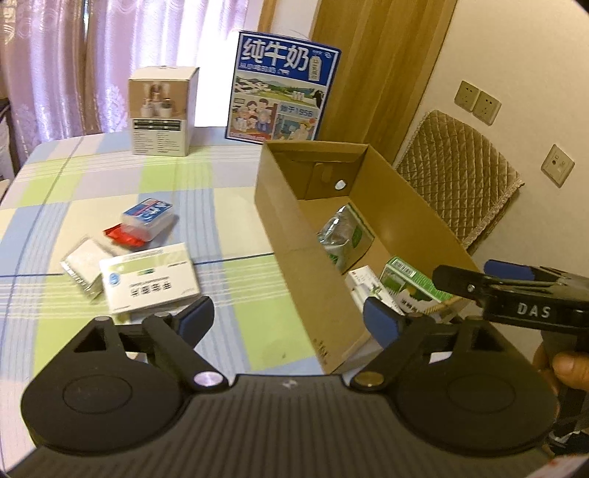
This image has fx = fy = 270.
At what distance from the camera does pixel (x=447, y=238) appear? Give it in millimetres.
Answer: 346
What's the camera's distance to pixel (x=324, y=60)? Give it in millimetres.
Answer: 498
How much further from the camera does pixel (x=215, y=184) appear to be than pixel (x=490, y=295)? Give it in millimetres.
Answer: 382
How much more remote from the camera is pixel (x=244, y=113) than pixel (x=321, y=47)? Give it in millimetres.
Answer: 118
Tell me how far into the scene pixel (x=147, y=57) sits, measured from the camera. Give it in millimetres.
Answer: 1032
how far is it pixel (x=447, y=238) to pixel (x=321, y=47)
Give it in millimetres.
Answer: 448
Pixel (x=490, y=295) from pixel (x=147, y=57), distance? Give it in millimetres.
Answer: 1543
